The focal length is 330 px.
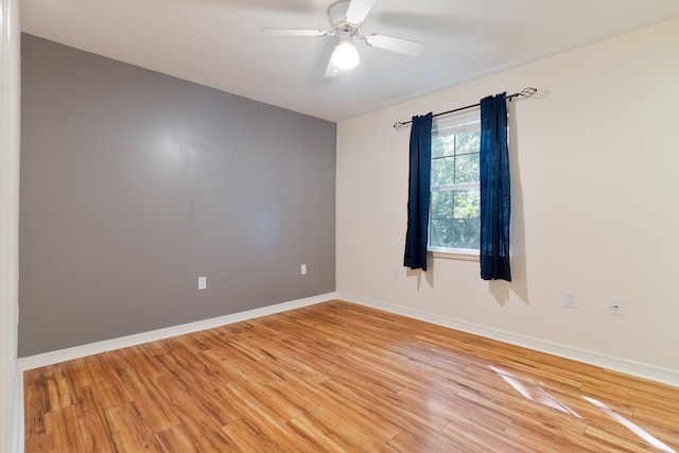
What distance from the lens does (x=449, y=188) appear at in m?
3.39

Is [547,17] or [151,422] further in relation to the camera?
[547,17]

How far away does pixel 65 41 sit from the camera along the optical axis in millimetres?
2459

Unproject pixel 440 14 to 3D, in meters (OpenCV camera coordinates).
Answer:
(0.65, -1.37, 2.13)

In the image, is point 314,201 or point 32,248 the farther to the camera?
point 314,201

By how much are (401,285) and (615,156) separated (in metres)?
2.22

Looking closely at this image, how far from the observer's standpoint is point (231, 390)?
2.10 m

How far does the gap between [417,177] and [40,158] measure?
10.4 ft

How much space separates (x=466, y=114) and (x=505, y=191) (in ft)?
2.91

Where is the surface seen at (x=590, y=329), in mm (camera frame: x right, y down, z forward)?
(1913, 785, 2525)

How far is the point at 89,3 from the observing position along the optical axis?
6.72ft

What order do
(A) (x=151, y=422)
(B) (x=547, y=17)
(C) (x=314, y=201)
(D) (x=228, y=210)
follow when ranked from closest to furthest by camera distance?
(A) (x=151, y=422), (B) (x=547, y=17), (D) (x=228, y=210), (C) (x=314, y=201)

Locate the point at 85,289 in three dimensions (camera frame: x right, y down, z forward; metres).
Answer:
(-2.00, 0.49, 2.61)

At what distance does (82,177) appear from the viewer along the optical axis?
2.60 metres

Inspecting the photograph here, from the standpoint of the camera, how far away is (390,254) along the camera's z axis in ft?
12.7

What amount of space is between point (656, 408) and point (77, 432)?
10.4 ft

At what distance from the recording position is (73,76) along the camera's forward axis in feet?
8.36

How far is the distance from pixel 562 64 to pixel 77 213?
398cm

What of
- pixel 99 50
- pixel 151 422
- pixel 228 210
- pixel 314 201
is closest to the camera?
pixel 151 422

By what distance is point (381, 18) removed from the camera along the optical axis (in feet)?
7.21

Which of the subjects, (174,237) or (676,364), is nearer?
(676,364)

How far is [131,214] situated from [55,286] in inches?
29.1

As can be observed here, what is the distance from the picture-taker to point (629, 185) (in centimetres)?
237
